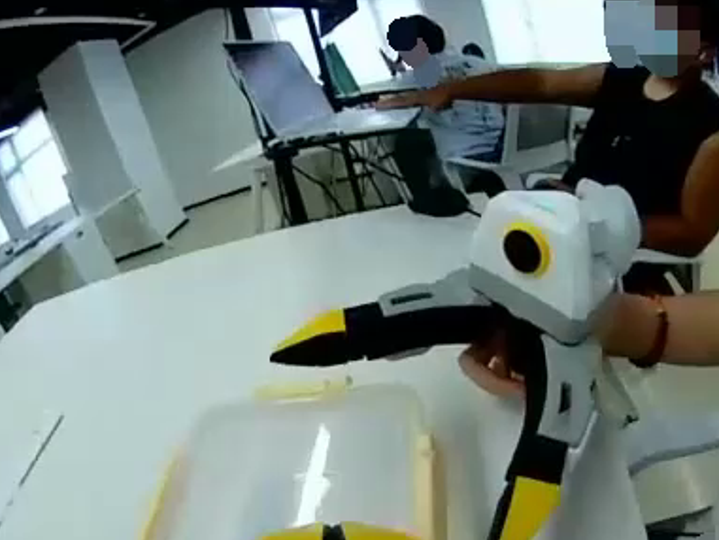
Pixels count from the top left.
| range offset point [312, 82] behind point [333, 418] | 635 mm. |
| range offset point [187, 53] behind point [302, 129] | 3060 mm. |
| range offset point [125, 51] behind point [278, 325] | 3284 mm. |
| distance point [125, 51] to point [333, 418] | 5247 mm. |
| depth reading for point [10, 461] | 309 mm. |
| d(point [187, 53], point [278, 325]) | 4669 mm. |
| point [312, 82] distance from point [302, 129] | 249 mm. |
